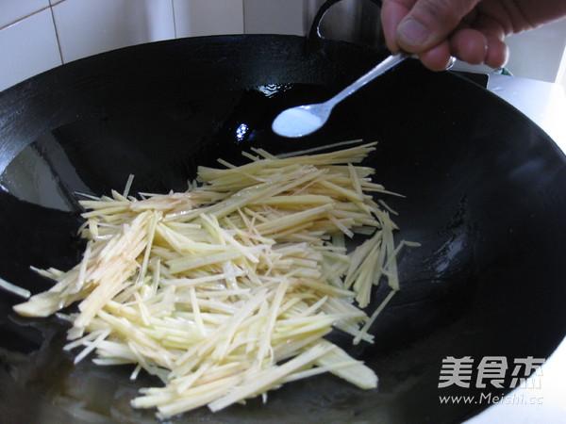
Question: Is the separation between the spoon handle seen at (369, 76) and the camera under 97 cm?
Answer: yes

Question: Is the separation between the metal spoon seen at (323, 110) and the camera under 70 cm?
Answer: yes

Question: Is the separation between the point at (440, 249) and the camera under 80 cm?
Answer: yes

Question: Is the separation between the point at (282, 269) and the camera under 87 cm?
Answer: yes

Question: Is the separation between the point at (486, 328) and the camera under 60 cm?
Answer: yes

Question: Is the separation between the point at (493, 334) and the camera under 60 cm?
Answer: yes

